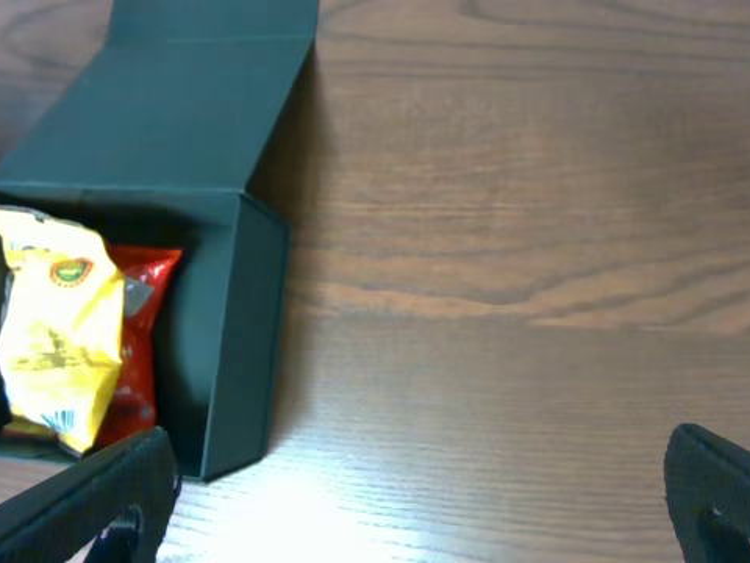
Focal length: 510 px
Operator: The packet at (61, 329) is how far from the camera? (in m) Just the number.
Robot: 0.335
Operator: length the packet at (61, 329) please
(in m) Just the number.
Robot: 0.149
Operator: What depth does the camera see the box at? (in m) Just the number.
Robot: 0.348
